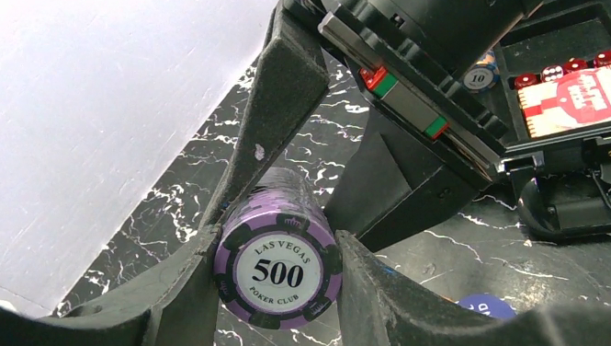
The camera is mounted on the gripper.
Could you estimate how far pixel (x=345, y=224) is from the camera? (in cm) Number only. 16.5
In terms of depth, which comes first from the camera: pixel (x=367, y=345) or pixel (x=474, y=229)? pixel (x=367, y=345)
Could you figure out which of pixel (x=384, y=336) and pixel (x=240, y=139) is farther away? pixel (x=240, y=139)
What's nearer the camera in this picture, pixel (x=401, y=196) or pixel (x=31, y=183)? pixel (x=401, y=196)
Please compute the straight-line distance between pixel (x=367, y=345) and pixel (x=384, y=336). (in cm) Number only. 1.6
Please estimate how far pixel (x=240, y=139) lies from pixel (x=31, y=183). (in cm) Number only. 53.4
